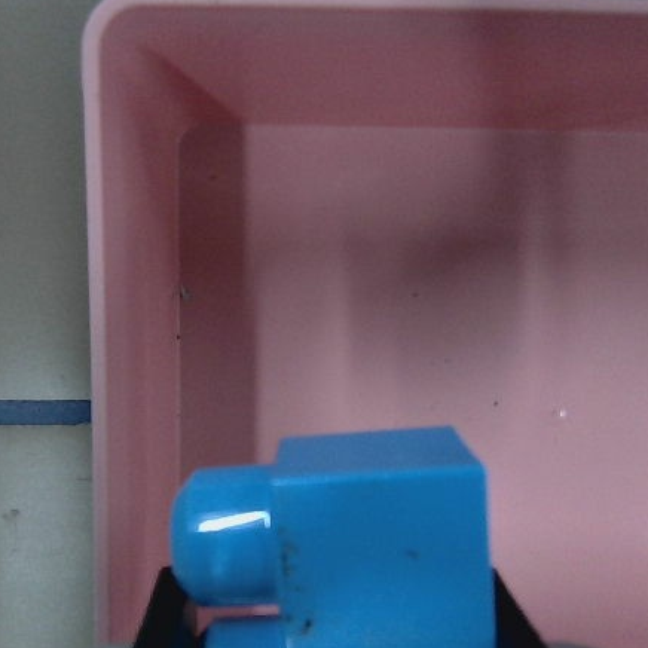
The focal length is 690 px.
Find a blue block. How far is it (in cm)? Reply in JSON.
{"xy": [358, 534], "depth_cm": 12.7}
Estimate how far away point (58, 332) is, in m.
0.28
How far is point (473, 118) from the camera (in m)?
0.26
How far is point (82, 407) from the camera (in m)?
0.28
